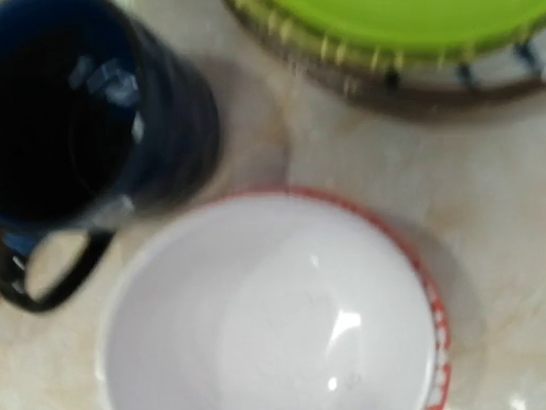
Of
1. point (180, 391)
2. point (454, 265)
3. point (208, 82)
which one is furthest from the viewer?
point (208, 82)

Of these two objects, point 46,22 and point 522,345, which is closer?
point 46,22

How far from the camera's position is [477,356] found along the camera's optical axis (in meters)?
0.220

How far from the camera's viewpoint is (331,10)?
0.189 metres

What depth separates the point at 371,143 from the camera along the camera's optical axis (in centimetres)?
23.1

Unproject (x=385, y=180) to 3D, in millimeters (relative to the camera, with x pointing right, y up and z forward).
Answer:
(49, 10, 230)

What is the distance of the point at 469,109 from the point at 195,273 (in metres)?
0.133

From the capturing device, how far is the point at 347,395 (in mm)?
210

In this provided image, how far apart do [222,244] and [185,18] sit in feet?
0.403

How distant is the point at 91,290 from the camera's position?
0.263 m

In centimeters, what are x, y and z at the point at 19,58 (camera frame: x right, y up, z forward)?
(-10.4, 6.0, 20.6)

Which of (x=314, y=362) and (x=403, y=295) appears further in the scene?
(x=314, y=362)

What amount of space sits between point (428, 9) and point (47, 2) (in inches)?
5.41

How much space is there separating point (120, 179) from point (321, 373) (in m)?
0.114

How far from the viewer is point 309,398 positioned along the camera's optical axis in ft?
0.706

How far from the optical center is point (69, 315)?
0.266 m

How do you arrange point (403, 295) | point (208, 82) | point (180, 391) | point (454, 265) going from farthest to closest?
1. point (208, 82)
2. point (454, 265)
3. point (180, 391)
4. point (403, 295)

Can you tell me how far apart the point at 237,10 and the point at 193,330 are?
127 millimetres

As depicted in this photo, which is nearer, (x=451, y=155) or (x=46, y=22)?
(x=46, y=22)

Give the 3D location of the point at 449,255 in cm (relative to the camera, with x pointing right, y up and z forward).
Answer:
(7.5, -2.2, 22.4)

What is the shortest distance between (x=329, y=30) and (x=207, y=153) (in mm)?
77

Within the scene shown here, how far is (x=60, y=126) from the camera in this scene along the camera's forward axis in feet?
0.815

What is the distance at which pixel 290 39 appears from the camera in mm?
197
